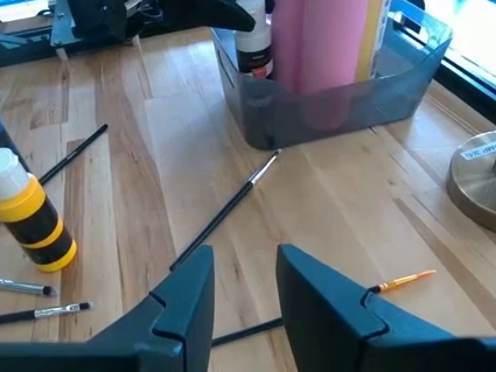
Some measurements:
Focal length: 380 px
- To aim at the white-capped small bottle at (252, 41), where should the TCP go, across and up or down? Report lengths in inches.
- right 0.8 inches and up 2.5 inches
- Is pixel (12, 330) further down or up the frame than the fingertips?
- down
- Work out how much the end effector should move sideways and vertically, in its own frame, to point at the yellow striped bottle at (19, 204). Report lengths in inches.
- left 5.3 inches and down 1.3 inches
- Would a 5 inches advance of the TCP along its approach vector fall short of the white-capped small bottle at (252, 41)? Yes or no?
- yes
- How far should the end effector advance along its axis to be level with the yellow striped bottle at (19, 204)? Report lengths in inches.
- approx. 4.9 inches
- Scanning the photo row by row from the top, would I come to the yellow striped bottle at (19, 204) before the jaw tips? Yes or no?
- yes
